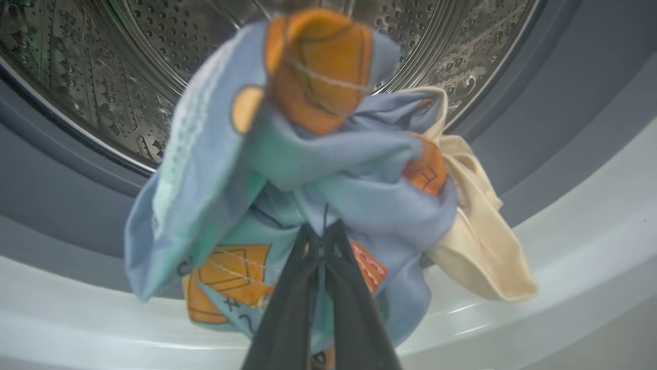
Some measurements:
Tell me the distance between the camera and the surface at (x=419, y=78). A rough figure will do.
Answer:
395 millimeters
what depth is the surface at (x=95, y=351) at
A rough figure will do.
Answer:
152 millimeters
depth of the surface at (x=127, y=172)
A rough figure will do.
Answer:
174 millimeters
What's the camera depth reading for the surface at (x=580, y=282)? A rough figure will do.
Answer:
140 millimeters
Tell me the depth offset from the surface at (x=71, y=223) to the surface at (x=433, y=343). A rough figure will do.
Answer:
52 millimeters
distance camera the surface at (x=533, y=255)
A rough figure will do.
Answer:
139 millimeters
